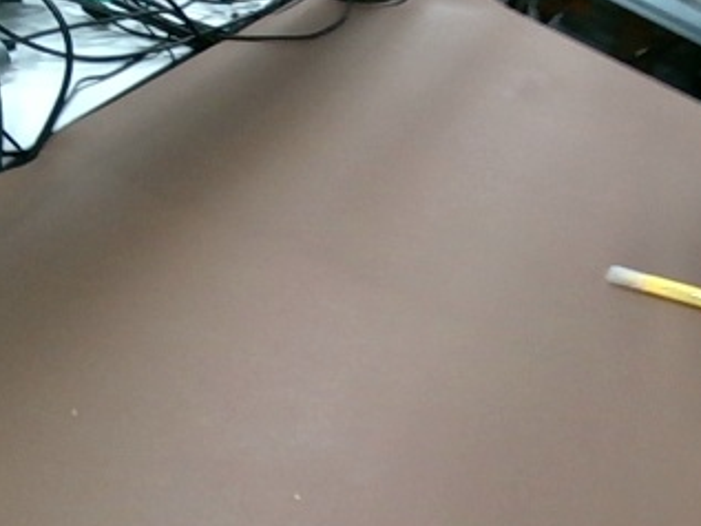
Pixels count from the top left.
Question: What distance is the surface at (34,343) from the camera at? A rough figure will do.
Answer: 21 inches.

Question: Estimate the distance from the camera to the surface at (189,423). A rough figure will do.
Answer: 20 inches.

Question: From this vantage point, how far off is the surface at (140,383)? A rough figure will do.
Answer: 21 inches.

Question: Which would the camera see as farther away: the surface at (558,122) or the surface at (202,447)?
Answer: The surface at (558,122).

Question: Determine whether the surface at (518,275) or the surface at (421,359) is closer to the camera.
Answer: The surface at (421,359).

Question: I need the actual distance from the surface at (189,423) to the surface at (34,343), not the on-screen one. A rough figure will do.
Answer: 4 inches.

